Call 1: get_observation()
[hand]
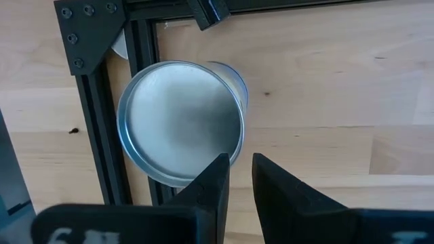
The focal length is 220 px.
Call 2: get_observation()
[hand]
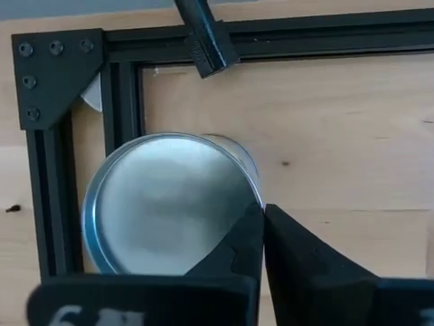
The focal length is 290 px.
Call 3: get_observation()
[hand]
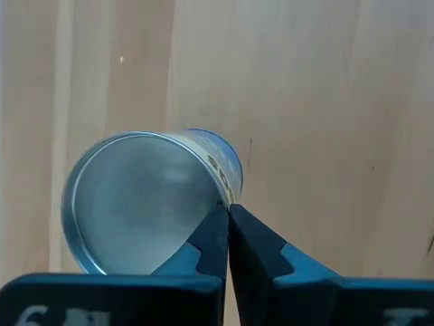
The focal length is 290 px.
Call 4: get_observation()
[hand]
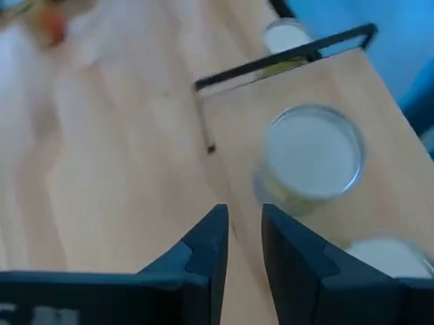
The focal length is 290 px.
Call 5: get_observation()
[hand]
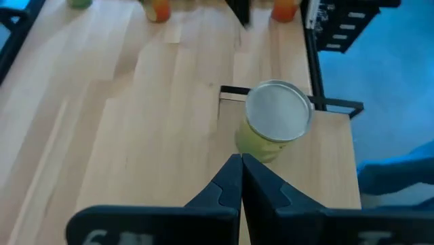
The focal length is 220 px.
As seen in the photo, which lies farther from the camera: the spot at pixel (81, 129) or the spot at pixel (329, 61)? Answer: The spot at pixel (329, 61) is the more distant one.
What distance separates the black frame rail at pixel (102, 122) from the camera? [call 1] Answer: Around 209 mm.
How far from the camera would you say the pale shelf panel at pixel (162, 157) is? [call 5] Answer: About 444 mm from the camera.
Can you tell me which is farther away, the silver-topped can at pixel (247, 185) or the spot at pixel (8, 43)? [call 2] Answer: The spot at pixel (8, 43) is deeper.
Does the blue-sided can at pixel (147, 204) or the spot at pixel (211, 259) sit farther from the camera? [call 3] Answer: Probably the blue-sided can at pixel (147, 204).
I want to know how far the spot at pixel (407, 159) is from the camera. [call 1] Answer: Around 194 mm.
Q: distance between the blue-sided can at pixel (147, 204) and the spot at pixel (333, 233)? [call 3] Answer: Straight line: 190 mm.
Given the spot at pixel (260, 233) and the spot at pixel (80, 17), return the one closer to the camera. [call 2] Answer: That would be the spot at pixel (260, 233).
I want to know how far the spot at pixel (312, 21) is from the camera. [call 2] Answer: About 166 mm.
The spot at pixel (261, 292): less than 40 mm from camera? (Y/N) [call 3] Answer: N
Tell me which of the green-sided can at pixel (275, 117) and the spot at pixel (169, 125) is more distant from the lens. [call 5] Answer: The spot at pixel (169, 125).
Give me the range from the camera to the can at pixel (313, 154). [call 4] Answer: It's 201 mm away.
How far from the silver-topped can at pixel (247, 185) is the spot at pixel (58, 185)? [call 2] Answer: That's roughly 151 mm.
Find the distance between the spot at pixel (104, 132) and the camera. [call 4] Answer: The depth is 478 mm.
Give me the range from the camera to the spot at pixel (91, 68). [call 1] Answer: The depth is 189 mm.
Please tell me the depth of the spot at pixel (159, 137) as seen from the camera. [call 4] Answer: Depth: 472 mm.
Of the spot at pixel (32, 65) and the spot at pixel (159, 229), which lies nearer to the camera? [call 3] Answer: The spot at pixel (159, 229) is the nearer one.
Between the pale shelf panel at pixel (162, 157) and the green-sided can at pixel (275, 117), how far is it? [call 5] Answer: They're about 288 mm apart.
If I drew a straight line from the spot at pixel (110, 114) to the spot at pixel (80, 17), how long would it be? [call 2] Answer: I'd say 71 mm.
